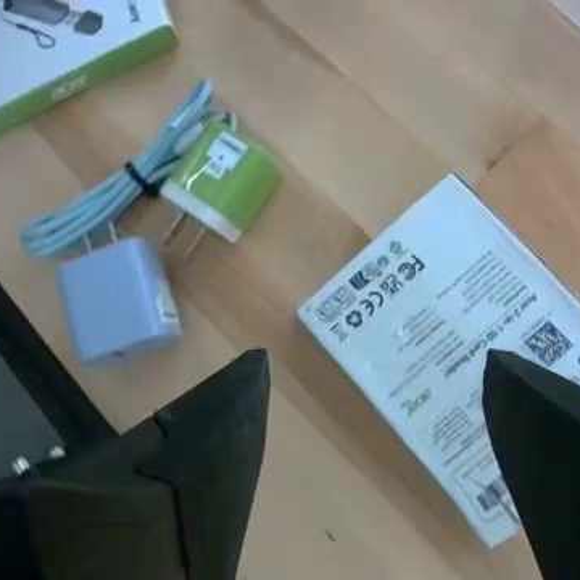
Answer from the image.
### fingertips to the green plug, forward component along the tool axis only?
A) 47mm B) 116mm C) 74mm D) 30mm
B

### Would you say the grey-blue cube is less than 70mm from the gripper's fingertips?
A) Yes B) No
B

### Give the up/down error between the gripper's forward axis and the green plug, measured in the wrist camera view.
A) 28mm up B) 28mm down
A

### Side offset from my fingertips to the green plug?
A) 57mm to the right B) 57mm to the left
B

### I want to know the distance between the gripper fingertips and the white printed packet.
A) 31mm B) 55mm C) 97mm
C

